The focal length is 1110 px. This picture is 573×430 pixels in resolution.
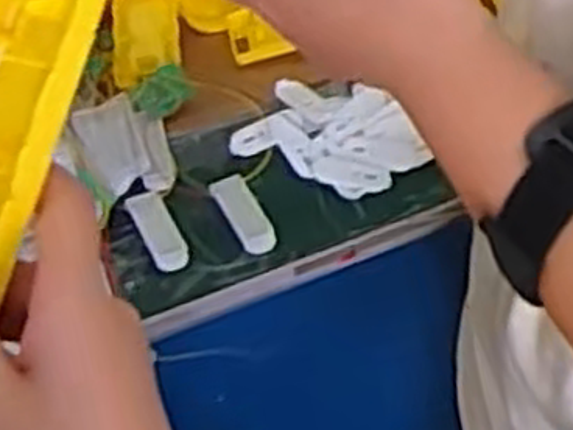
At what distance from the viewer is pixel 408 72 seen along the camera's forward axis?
0.368 metres

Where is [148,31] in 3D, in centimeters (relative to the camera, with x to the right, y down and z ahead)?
(-9.3, -12.5, 77.2)

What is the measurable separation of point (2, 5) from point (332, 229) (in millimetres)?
361

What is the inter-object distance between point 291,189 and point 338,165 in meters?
0.035

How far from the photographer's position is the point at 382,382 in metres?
1.393

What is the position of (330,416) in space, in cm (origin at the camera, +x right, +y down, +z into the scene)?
(5.7, 25.3, 140.7)

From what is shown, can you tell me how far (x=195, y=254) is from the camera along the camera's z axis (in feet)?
2.250

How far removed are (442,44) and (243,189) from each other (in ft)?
1.220

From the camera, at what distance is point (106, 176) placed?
2.310ft

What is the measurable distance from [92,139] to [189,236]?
0.306 feet

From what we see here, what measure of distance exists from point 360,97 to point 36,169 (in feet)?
1.382

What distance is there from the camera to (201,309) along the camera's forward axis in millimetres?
672

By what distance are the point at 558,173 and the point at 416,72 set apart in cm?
6.3

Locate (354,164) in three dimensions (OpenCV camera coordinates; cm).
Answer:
(4.4, -3.3, 72.2)

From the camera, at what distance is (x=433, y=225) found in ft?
2.340

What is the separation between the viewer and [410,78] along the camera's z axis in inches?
14.48

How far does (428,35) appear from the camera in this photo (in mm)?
356

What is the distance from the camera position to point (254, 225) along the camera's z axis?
0.699 metres
